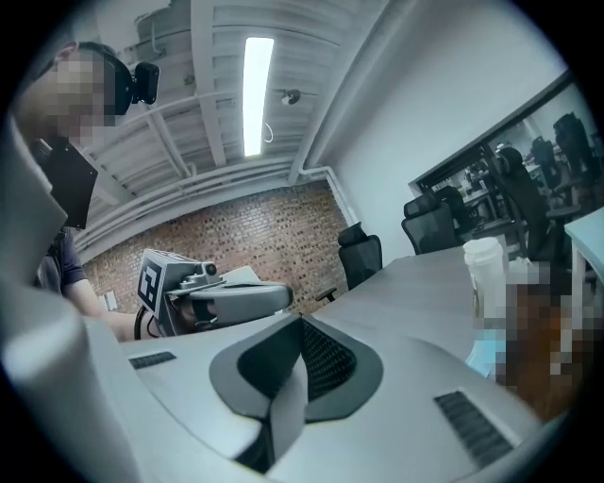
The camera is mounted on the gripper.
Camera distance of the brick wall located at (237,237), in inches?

78.8 in

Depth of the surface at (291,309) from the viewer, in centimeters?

195.2 cm

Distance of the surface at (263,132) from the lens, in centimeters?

172.5 cm

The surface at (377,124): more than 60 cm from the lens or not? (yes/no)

yes

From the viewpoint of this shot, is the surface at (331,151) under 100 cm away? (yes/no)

no

